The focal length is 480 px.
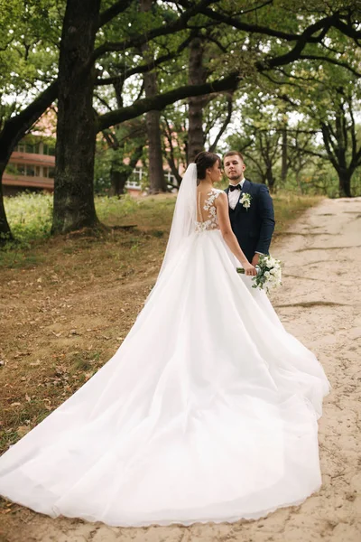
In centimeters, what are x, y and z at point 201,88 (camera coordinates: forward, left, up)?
(1299, -57, 494)

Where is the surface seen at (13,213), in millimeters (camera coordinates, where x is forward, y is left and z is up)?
(20094, 6955, 2394)

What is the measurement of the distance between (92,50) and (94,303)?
7206 millimetres

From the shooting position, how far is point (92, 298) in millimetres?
9008

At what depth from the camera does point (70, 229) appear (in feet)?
40.7

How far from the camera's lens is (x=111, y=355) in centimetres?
645

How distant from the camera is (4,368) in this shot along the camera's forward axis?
6309 mm

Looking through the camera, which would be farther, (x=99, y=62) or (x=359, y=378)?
(x=99, y=62)

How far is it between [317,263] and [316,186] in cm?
2426

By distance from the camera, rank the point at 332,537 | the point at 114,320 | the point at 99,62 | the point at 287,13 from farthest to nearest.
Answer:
the point at 99,62 > the point at 287,13 > the point at 114,320 > the point at 332,537

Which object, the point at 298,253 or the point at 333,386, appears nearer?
the point at 333,386

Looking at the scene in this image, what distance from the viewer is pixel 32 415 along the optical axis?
16.4ft

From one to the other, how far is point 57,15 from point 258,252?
12.5m

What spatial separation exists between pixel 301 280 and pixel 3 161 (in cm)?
881

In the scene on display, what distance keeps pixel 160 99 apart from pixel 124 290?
642cm

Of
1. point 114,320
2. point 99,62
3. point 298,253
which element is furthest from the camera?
point 99,62

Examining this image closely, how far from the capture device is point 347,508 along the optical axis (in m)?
3.18

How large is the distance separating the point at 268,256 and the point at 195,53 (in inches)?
557

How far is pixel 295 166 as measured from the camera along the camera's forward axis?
42.9 metres

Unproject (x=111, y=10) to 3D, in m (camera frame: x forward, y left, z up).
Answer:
(12.11, 1.74, 6.55)

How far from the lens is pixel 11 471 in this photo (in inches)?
145

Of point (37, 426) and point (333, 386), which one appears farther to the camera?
point (333, 386)

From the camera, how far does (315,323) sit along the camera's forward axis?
688cm
